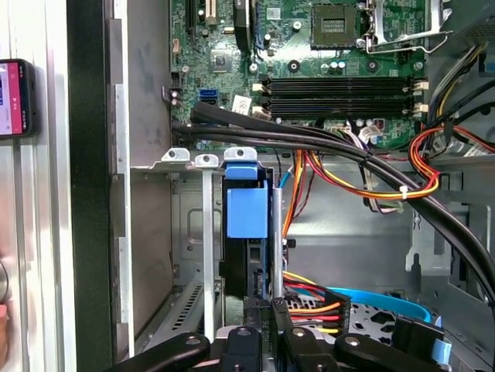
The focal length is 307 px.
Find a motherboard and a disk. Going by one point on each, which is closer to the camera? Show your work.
Motherboard: at (340, 47), depth ≈ 29.0 cm
Disk: at (248, 213), depth ≈ 16.1 cm
Compare the depths: 16.1 < 29.0
Closer to the camera: disk
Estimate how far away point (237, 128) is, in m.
0.23
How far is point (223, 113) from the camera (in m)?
0.23
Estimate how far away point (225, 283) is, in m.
0.17
